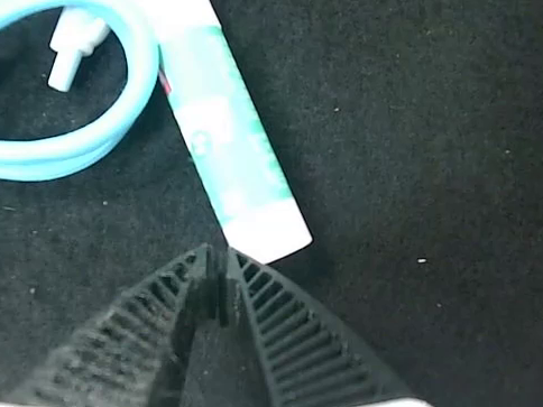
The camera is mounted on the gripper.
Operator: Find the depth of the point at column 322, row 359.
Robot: The distance from the camera to the point at column 322, row 359 is 95 millimeters.
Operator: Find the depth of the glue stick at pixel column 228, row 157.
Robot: The distance from the camera to the glue stick at pixel column 228, row 157 is 142 millimeters.
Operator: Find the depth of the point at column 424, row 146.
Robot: The distance from the camera to the point at column 424, row 146 is 156 millimeters.
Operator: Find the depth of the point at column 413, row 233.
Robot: The distance from the camera to the point at column 413, row 233 is 154 millimeters.
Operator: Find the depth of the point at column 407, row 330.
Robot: The distance from the camera to the point at column 407, row 330 is 153 millimeters.
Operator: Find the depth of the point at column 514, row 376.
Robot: The distance from the camera to the point at column 514, row 376 is 149 millimeters.
